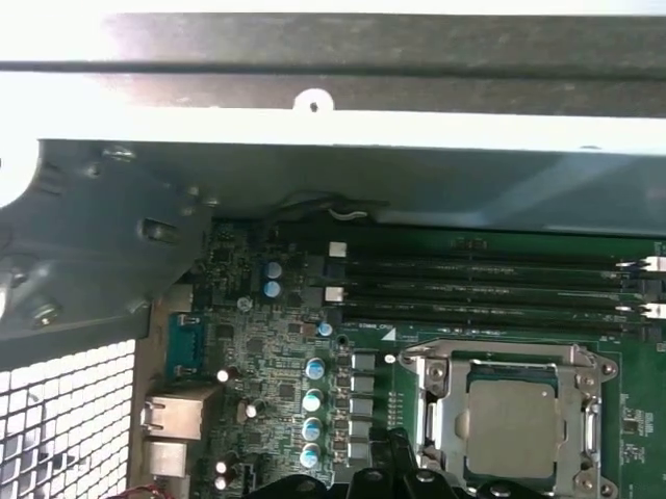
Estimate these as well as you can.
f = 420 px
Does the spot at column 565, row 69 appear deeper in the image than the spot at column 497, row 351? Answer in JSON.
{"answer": false}
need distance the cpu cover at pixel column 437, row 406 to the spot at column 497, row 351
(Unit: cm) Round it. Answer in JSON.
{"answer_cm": 4}
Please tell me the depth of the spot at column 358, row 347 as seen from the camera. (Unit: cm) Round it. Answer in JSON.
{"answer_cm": 20}
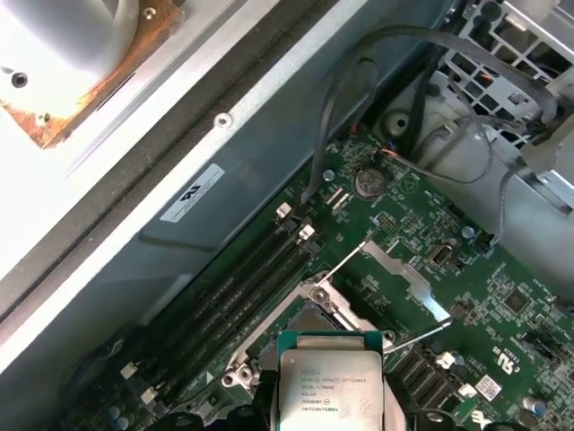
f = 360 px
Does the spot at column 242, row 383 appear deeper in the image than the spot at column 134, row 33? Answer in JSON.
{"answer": false}
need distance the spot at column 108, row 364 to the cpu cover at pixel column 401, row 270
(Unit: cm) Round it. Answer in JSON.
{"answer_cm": 21}
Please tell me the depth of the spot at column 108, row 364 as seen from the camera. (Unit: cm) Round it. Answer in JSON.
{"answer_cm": 24}
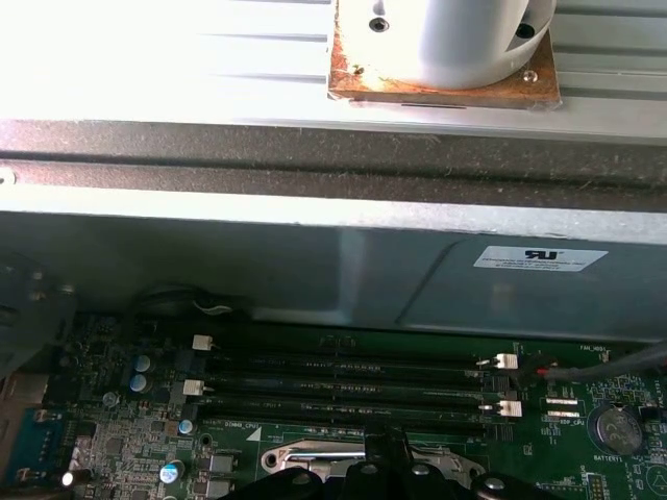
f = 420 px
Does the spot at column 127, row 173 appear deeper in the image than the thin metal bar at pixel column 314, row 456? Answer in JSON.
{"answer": false}
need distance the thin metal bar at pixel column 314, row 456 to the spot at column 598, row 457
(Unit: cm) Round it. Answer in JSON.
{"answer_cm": 13}
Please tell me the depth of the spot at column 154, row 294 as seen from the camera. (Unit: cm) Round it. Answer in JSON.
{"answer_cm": 18}
